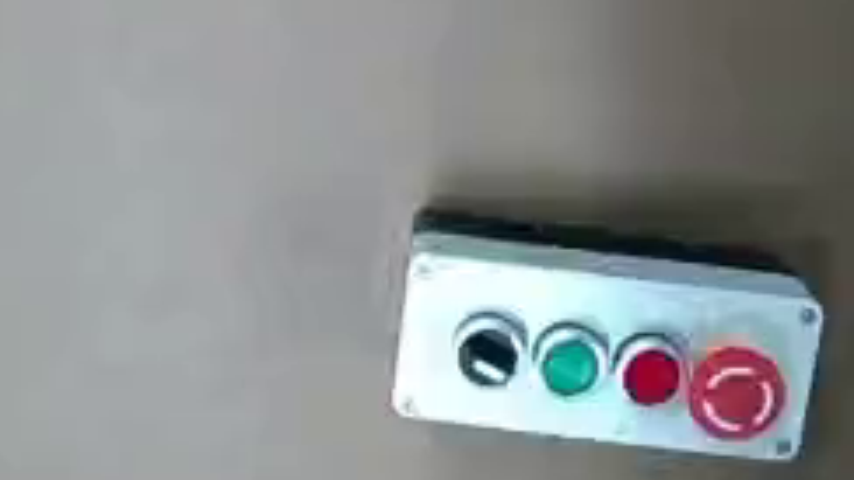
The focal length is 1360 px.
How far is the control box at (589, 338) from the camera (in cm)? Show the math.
Physical span ≈ 17.0 cm
Endpoints: (404, 314), (813, 369)
Span in the image = √((813 − 404)² + (369 − 314)²) = 413 px
Depth = focal length × physical span / span in the image = 1360 × 17.0 / 413 = 56.0 cm
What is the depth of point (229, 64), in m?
0.607
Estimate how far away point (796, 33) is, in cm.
60.2
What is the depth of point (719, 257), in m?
0.612
